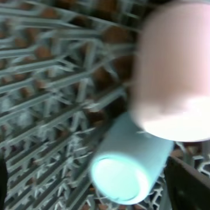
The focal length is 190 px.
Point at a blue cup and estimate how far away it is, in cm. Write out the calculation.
Location: (128, 154)
Edge pixels: (100, 145), (157, 179)
Size in the image = √((157 - 100)² + (179 - 145)²) = 66 px
Actual size ≈ 5.8 cm
Depth = focal length × actual size / size in the image = 190 × 5.8 / 66 = 16.7 cm
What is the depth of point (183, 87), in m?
0.127
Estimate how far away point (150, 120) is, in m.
0.140
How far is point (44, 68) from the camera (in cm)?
28.2
